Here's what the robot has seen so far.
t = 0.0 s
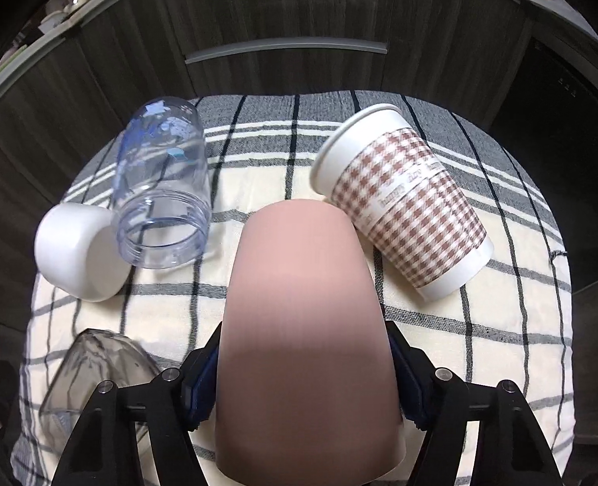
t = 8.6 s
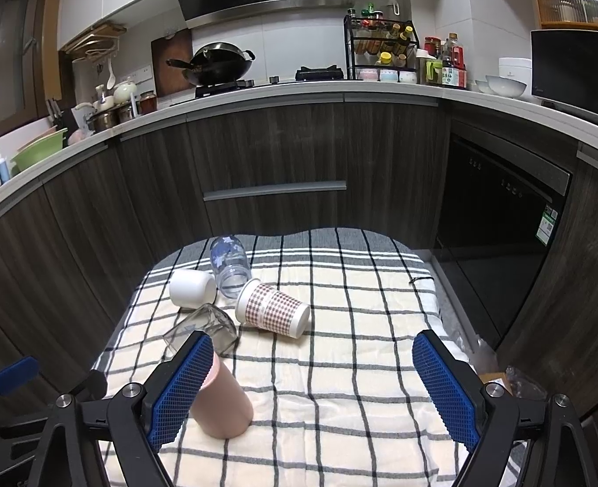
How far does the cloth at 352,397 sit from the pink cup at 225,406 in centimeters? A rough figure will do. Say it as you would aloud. Fifteen centimetres
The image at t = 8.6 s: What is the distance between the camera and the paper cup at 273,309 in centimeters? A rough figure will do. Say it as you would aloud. Thirty-seven centimetres
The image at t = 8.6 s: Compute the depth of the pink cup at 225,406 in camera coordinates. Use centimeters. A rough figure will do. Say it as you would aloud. Twenty-four centimetres
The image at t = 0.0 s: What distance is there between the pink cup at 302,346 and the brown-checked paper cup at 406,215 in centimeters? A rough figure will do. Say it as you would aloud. Seven centimetres
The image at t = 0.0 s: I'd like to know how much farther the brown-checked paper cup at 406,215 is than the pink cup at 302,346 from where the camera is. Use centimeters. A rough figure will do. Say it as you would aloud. Three centimetres
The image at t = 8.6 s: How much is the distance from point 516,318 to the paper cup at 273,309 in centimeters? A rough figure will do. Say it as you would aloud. Sixty-four centimetres
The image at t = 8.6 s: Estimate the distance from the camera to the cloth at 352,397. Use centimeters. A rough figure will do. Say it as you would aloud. Twenty-nine centimetres
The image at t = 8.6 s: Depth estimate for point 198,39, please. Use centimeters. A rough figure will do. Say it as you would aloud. One hundred seventeen centimetres
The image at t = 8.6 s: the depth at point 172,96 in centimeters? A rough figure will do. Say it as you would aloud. One hundred thirty-four centimetres
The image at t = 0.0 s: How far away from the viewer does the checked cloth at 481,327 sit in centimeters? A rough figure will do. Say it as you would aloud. Twelve centimetres
